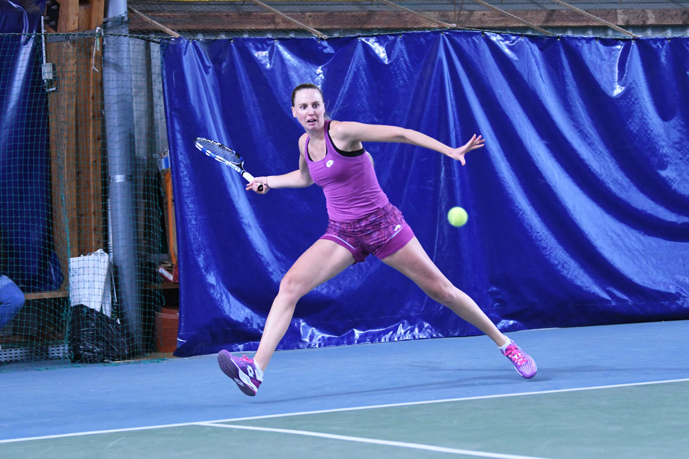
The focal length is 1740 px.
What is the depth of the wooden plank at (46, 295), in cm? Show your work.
Edge pixels: (24, 296), (68, 293)
True size ≈ 35.9 cm
Size in pixels = √((68 - 24)² + (296 - 293)²) = 44 px
Depth = focal length · true size / size in pixels = 1740 · 35.9 / 44 = 1419.7 cm
